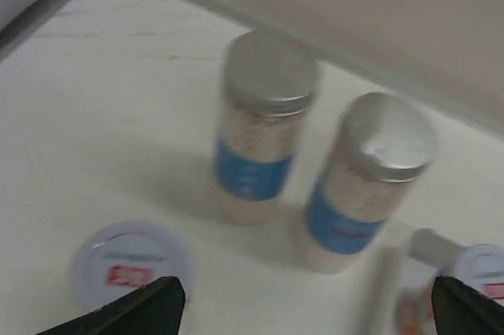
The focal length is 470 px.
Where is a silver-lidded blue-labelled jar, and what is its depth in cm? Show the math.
Location: (270, 74)
Opposite edges: (220, 120), (298, 136)
Apparent size = sqrt((298 - 220)**2 + (136 - 120)**2) = 80 px
Real size ~ 5.0 cm
Depth = focal length * real size / apparent size = 470 * 5.0 / 80 = 29.4 cm
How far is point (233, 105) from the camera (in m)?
0.27
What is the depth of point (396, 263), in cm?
39.9
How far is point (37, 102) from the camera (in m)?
0.39
